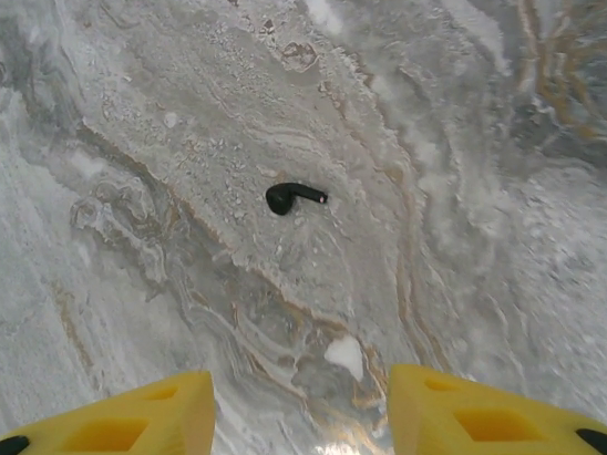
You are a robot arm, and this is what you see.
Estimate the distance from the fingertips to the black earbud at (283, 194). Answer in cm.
The gap is 14.1 cm.
